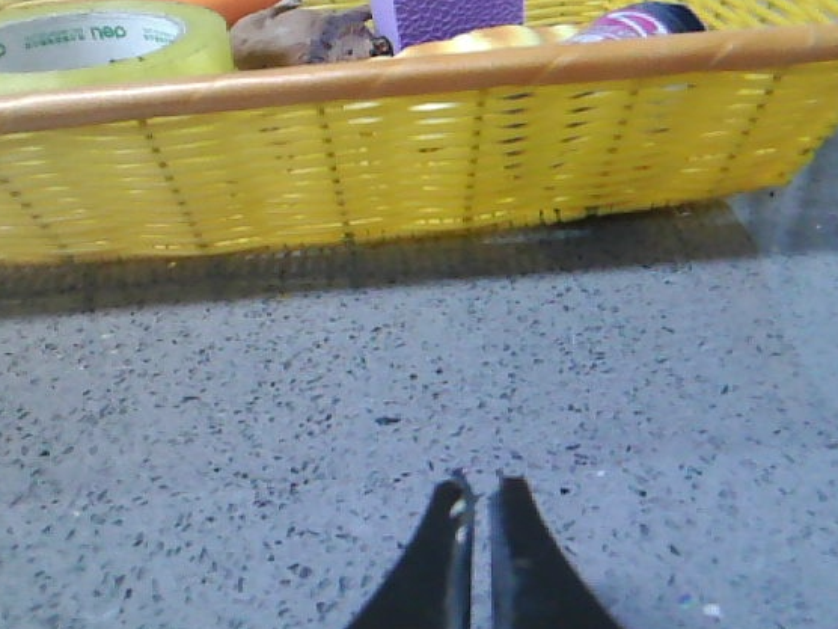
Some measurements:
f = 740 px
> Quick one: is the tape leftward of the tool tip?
Yes.
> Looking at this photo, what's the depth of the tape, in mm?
Approx. 308 mm.
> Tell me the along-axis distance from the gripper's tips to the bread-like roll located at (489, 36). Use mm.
Approx. 213 mm.
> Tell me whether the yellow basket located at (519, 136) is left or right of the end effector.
Right.
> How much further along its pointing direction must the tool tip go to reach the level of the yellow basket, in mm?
Approx. 116 mm.
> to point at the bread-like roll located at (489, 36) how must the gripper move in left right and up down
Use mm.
Right 9 mm, up 77 mm.
